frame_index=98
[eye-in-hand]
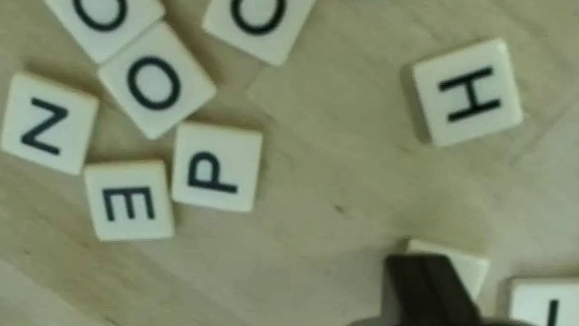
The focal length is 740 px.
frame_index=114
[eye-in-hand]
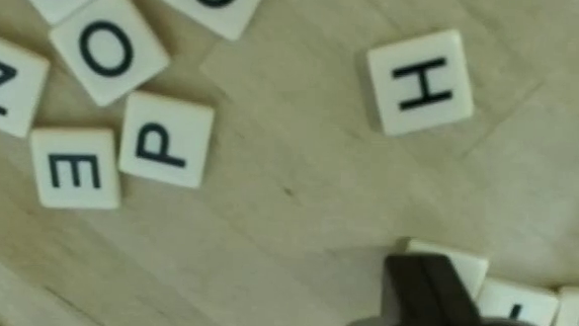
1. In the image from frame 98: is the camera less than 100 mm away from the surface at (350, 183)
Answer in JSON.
{"value": false}
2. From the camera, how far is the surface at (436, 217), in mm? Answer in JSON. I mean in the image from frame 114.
{"value_mm": 170}
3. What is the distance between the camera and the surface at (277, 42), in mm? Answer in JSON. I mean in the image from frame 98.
{"value_mm": 155}
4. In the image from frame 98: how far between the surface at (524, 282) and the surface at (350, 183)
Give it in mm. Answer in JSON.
{"value_mm": 47}
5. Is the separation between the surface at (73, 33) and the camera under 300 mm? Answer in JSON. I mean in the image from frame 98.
{"value": true}
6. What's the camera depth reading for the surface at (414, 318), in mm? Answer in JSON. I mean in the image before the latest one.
{"value_mm": 135}
